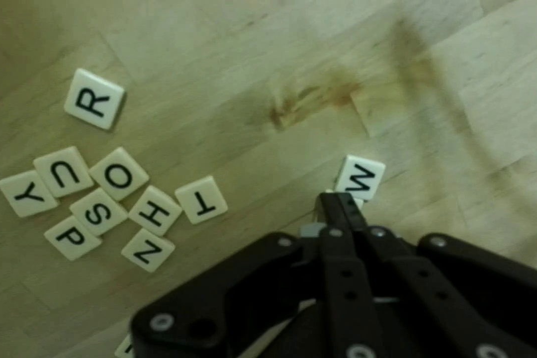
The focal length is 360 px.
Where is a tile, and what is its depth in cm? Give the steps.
Location: (27, 194)
Edge pixels: (15, 175), (40, 212)
Span in pixels = √((40 − 15)² + (212 − 175)²) = 45 px
Physical span ≈ 1.9 cm
Distance = focal length × physical span / span in pixels = 360 × 1.9 / 45 = 15.2 cm
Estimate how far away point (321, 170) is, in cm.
16.8
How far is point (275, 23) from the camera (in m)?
0.14
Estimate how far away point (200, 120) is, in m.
0.15
